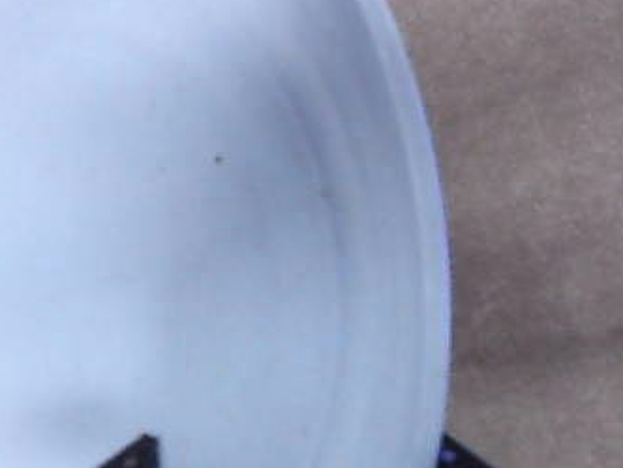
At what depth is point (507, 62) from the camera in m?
0.285

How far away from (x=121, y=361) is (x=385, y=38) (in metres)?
0.086

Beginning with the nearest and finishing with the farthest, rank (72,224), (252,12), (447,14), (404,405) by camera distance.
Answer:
(404,405) → (252,12) → (72,224) → (447,14)

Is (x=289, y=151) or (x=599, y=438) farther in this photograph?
(x=599, y=438)

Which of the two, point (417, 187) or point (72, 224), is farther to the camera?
point (72, 224)

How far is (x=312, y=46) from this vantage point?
0.149 metres

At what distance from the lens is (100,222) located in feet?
0.584

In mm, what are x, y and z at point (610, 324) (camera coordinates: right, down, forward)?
(95, 29, 273)

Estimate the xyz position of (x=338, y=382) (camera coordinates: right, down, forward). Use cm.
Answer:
(0.5, 2.6, 14.9)

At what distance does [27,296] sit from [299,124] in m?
0.074

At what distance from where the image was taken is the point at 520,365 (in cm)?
29.1

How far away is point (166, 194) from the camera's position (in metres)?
0.172

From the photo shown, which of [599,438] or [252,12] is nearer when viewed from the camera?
[252,12]

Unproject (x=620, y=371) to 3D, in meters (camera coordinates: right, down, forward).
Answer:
(0.098, 0.044, 0.273)

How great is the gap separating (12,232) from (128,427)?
50mm

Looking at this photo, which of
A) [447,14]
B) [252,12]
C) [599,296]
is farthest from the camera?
[447,14]

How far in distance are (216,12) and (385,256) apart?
0.055 m

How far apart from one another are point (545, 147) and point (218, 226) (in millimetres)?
149

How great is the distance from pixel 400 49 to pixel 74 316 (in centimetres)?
9.1

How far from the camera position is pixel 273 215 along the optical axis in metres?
0.163

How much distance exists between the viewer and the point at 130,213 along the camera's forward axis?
0.575ft

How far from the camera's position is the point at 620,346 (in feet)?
0.893

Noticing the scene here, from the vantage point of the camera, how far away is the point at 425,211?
135mm
